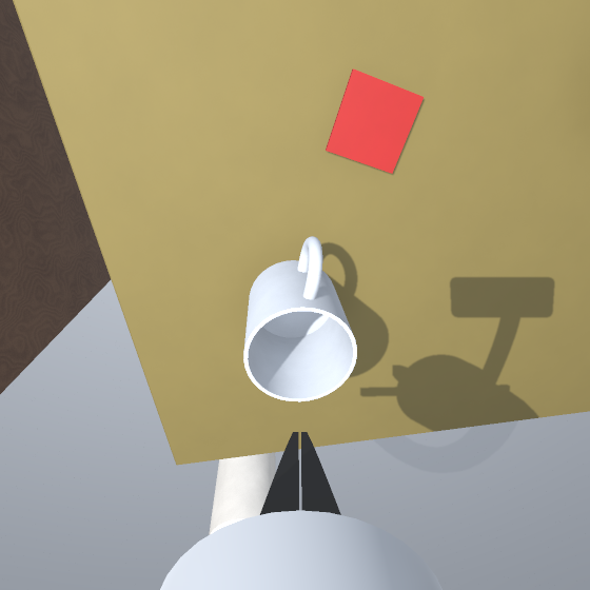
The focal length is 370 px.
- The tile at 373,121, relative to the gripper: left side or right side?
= right
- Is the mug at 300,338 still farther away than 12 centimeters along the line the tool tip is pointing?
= Yes.
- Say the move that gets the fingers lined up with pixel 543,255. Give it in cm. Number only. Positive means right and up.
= [+23, +6]
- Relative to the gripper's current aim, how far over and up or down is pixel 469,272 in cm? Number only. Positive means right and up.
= [+16, +5]
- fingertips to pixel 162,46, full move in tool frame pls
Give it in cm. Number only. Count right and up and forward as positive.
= [-10, +22, +14]
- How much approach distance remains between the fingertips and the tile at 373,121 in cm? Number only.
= 16
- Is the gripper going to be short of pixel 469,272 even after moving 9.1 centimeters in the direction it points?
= Yes.
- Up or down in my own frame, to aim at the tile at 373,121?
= up
